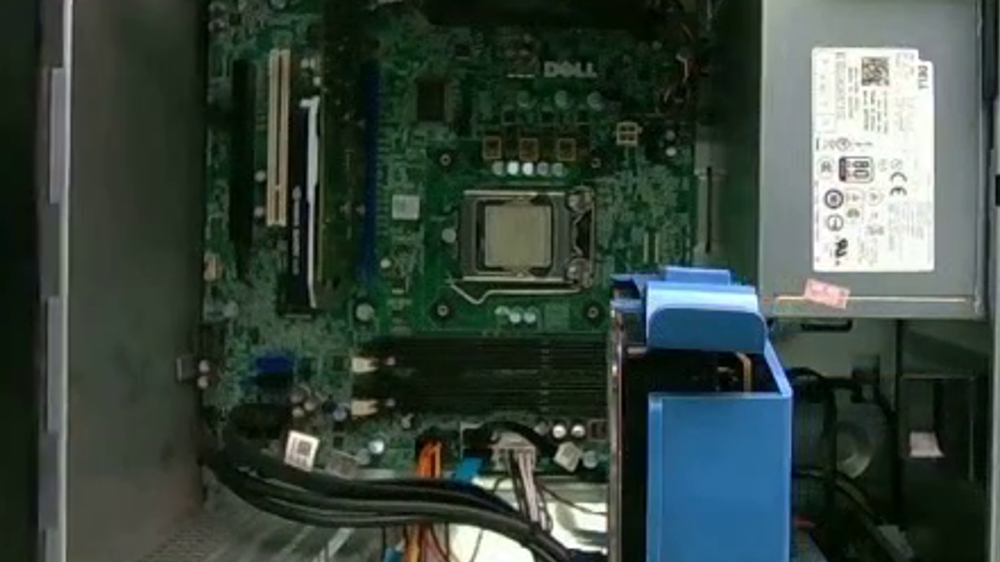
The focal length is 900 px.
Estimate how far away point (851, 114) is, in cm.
31.1
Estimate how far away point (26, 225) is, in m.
0.287
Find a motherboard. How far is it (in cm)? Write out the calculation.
Pixel: (434, 198)
Endpoints: (208, 207), (693, 222)
Size in pixels = sqrt((693 - 208)**2 + (222 - 207)**2) = 485 px
Actual size ~ 24.0 cm
Distance = focal length * actual size / size in pixels = 900 * 24.0 / 485 = 44.5 cm
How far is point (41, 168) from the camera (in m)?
0.289
